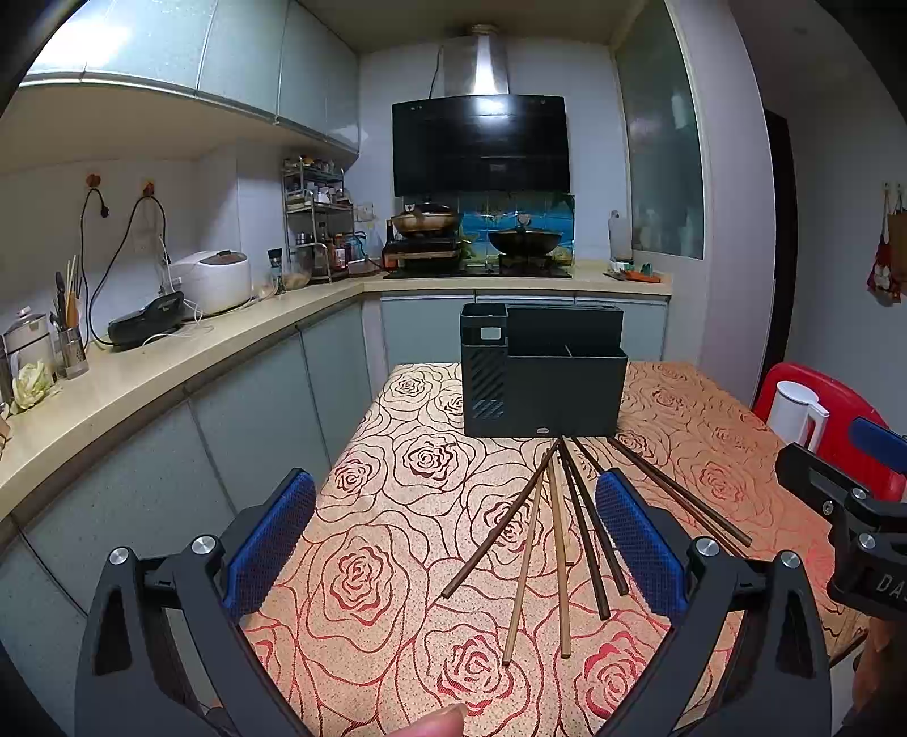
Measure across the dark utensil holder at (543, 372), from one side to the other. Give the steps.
Actual size ≈ 16.7 cm
Edges: (543, 306), (543, 436)
Size in the image = 436 - 306 = 130 px
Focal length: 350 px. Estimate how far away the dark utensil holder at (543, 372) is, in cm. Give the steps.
Distance from the camera = focal length * actual size / size in the image = 350 * 16.7 / 130 = 45.0 cm
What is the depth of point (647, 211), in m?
1.267
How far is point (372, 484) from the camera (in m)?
0.372
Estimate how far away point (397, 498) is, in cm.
35.0
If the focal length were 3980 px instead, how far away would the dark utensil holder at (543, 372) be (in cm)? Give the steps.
Distance from the camera = focal length * actual size / size in the image = 3980 * 16.7 / 130 = 511.3 cm
